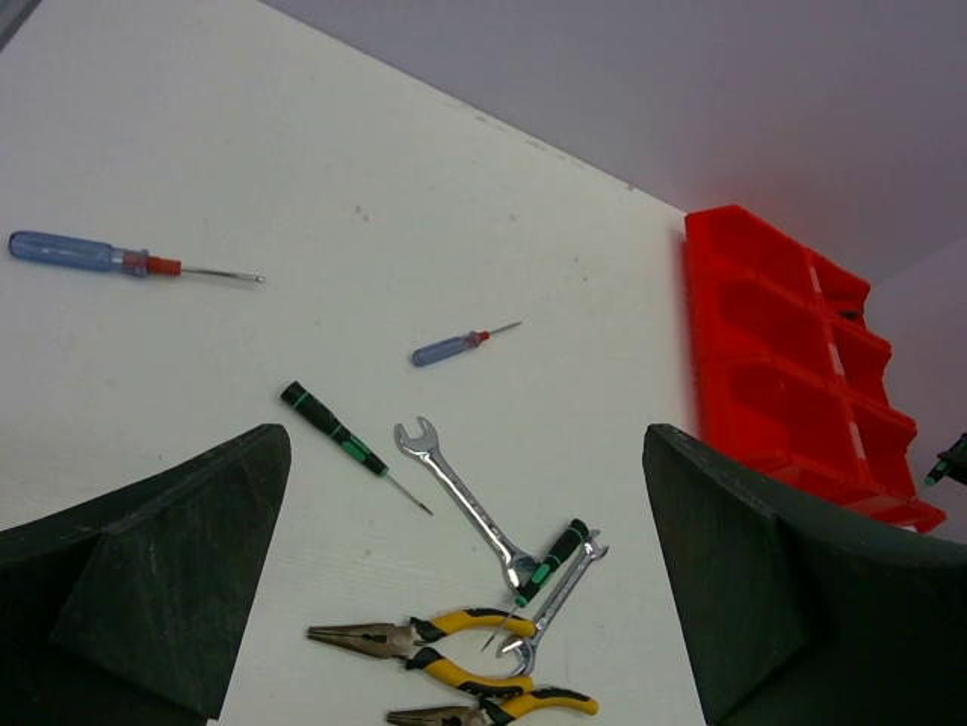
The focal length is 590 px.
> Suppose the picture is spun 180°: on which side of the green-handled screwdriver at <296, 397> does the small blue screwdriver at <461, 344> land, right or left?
left
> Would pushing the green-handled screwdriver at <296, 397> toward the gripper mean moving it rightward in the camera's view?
yes
